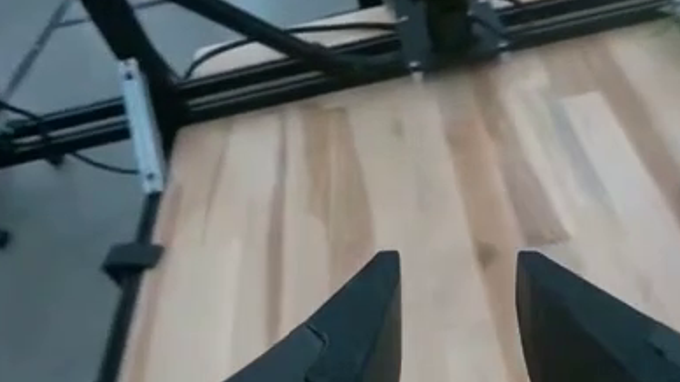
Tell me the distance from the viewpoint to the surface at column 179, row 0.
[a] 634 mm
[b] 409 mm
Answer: [a] 634 mm
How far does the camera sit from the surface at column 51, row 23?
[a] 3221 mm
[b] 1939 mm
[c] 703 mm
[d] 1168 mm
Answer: [a] 3221 mm
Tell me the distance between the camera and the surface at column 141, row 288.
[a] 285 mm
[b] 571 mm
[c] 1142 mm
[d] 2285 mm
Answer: [b] 571 mm
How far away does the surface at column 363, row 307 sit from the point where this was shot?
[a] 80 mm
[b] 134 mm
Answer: [a] 80 mm
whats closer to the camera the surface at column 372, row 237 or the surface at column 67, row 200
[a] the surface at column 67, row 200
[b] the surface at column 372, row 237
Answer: [b] the surface at column 372, row 237
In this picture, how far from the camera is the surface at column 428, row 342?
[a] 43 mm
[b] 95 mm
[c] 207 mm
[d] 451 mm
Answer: [d] 451 mm
